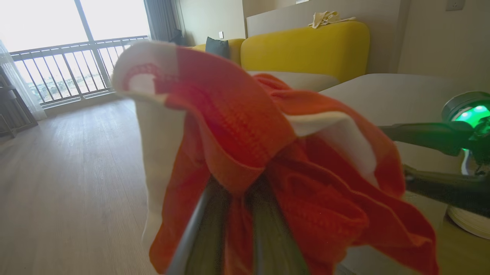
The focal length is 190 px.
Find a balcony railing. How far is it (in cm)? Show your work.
Position in the image: (65, 71)
Opposite edges: (78, 43), (85, 95)
Span in pixels = √((85 - 78)² + (95 - 43)²) = 52 px
Physical span ≈ 76.1 cm
Depth = focal length × physical span / span in pixels = 190 × 76.1 / 52 = 278.1 cm
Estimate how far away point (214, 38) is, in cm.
255.4
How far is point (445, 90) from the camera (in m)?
0.680
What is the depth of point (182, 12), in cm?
295.0
